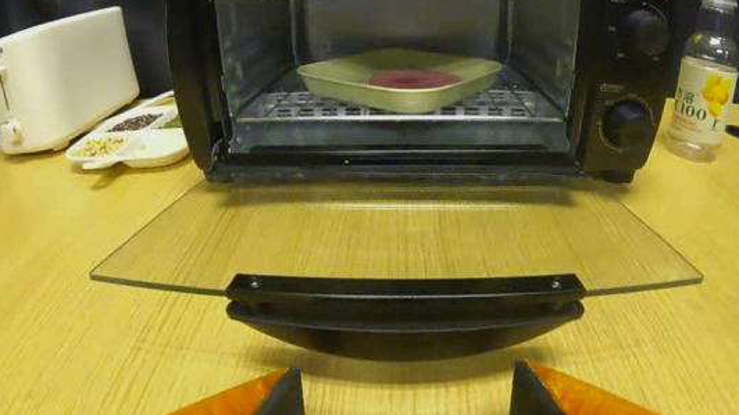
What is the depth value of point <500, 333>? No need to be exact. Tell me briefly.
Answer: It's 15 centimeters away.
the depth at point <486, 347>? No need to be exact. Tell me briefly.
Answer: Estimated at 15 centimeters.
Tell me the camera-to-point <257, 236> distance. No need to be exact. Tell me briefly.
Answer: Somewhere near 27 centimeters.
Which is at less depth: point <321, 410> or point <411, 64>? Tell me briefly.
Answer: Point <321, 410> is closer.
